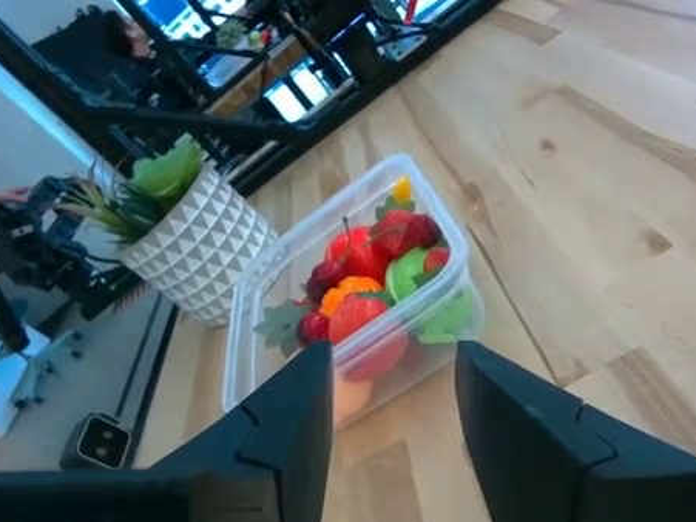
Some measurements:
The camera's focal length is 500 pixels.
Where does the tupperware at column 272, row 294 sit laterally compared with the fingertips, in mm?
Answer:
left by 81
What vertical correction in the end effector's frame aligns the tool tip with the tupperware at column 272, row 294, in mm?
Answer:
down by 101
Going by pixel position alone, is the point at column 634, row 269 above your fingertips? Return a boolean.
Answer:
True
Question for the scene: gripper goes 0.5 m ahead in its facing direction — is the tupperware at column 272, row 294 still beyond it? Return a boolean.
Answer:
False
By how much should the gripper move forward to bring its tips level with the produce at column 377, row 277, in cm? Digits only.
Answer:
22.3
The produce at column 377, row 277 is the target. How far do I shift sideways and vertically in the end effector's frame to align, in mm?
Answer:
right by 1 / down by 66
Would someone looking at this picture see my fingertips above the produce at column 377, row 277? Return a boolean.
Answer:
False
